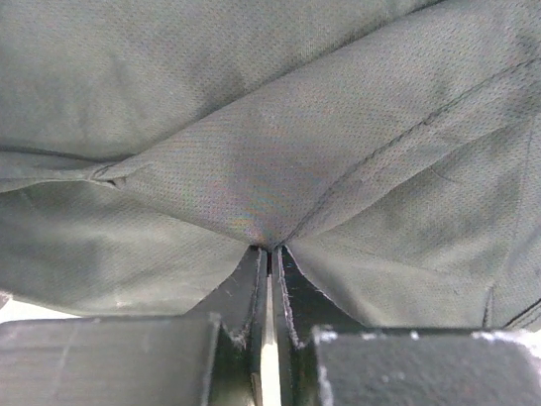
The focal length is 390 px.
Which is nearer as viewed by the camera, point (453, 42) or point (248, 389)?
point (248, 389)

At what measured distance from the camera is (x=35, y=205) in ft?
0.631

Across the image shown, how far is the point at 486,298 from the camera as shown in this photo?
0.580 feet

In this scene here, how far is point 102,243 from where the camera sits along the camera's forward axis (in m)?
0.201

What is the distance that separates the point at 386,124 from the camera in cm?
13.8

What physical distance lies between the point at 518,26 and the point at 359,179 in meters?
0.071

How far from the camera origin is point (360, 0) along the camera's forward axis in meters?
0.117

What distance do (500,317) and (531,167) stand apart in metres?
0.077

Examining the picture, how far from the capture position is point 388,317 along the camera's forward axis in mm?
194

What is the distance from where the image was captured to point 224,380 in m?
0.048

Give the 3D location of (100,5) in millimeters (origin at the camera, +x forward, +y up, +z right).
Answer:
(126, 64, -55)

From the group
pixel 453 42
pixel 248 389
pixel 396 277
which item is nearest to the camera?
pixel 248 389

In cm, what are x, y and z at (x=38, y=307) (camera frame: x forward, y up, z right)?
(22.7, -6.1, -13.7)

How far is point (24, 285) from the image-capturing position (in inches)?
8.56

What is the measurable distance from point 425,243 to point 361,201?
0.036m

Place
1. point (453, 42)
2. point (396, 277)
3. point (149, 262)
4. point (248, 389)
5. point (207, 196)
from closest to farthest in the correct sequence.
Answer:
1. point (248, 389)
2. point (453, 42)
3. point (207, 196)
4. point (396, 277)
5. point (149, 262)

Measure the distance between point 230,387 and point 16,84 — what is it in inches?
6.00

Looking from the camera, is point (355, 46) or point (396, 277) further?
point (396, 277)

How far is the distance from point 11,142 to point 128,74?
70 mm

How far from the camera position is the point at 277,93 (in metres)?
0.136

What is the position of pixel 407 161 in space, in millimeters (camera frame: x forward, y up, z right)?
(145, 15, 51)

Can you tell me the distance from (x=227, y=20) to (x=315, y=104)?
0.040 meters

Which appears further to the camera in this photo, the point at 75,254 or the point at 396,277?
the point at 75,254
